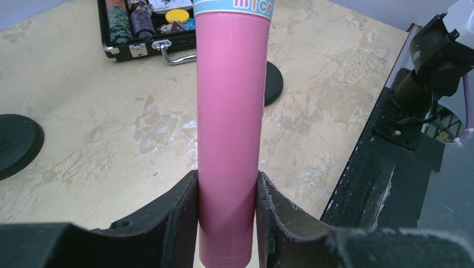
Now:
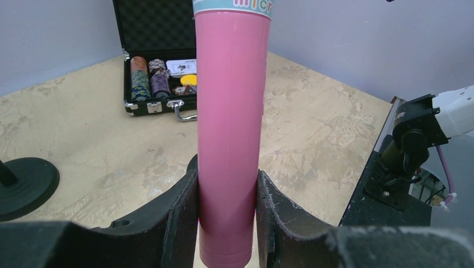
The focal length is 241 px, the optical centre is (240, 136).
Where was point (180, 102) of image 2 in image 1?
[167, 42]
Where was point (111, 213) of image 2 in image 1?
[104, 168]
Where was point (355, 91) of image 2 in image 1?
[366, 20]
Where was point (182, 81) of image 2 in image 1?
[168, 18]
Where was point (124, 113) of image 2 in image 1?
[105, 59]
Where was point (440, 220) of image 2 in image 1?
[453, 158]
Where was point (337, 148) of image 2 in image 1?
[345, 86]
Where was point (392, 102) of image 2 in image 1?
[408, 30]
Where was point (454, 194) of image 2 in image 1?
[471, 129]
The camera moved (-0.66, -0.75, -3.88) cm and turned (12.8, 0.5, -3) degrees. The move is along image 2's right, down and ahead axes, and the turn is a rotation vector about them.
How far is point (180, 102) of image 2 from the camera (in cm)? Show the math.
Match in image 1: (167, 42)
Lens distortion: small
Corrected for the turn = (167, 42) rotated by (-12.8, -0.5, 3) degrees = (173, 96)
Shift in x = 173 - 180 = -7 px, too small to triangulate
Depth by eye ~ 51.4 cm
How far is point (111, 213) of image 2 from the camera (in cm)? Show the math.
Match in image 1: (104, 168)
Lens distortion: small
Corrected for the turn = (104, 168) rotated by (-12.8, -0.5, 3) degrees = (91, 218)
Shift in x = 91 - 111 = -20 px
Pixels from centre = 91 - 240 = -149 px
Depth = (focal length * move right - pixels from centre * move ahead) / shift = (241 * (-0.66) - (-149) * (-3.88)) / (-20) = (-159.06 - 578.12) / (-20) = -737.18 / (-20) = 36.9 cm
